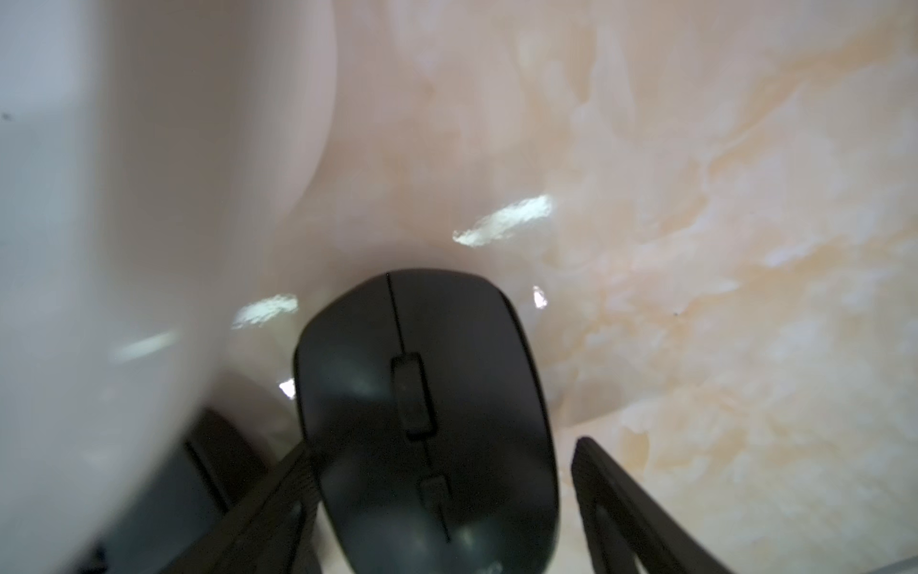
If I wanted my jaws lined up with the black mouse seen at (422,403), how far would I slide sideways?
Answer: left by 0.6 cm
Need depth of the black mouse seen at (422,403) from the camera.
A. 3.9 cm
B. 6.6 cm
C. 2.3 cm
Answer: B.
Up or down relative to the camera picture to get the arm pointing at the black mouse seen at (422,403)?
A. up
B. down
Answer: A.
